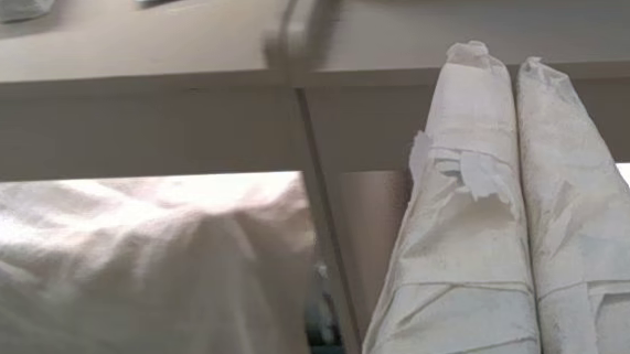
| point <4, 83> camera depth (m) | 0.564 |
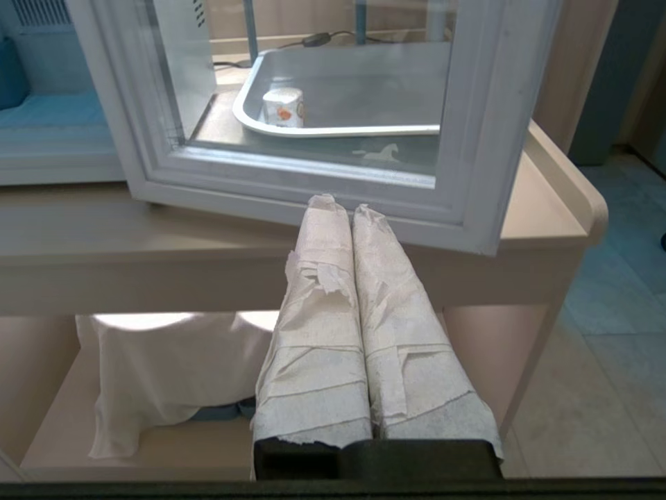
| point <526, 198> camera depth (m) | 0.500 |
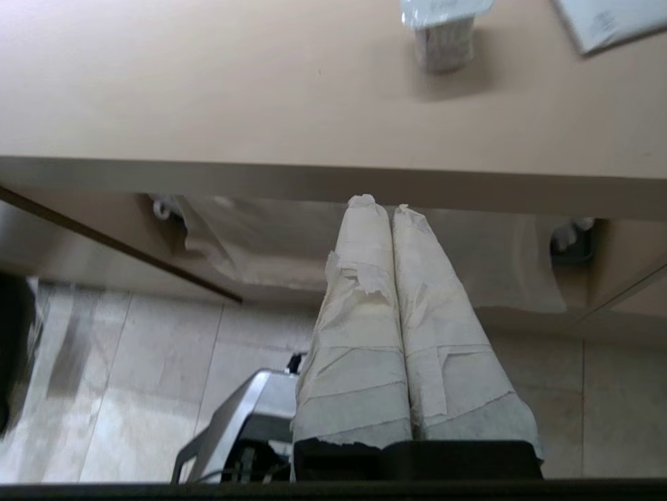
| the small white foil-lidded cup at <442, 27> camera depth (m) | 0.327 |
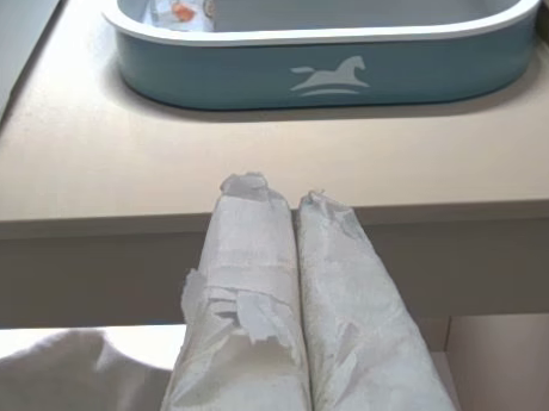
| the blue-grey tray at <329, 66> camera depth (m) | 0.577 |
